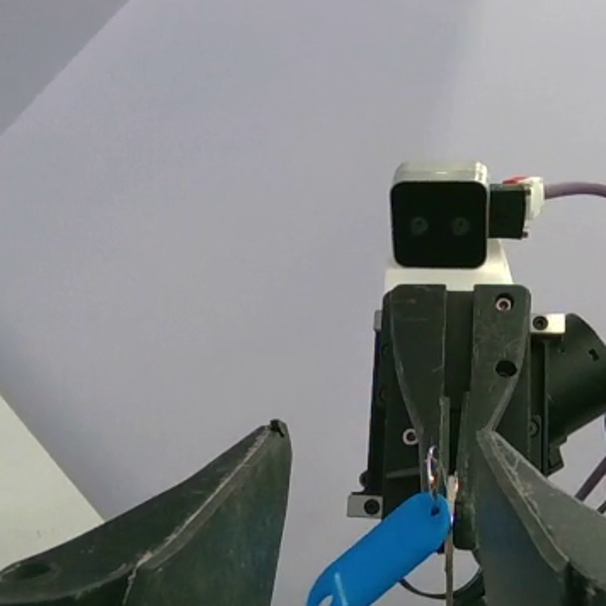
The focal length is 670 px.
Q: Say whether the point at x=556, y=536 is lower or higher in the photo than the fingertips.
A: lower
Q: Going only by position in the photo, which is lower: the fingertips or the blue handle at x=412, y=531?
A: the blue handle at x=412, y=531
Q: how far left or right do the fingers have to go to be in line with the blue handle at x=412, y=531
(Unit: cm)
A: right 0.8 cm
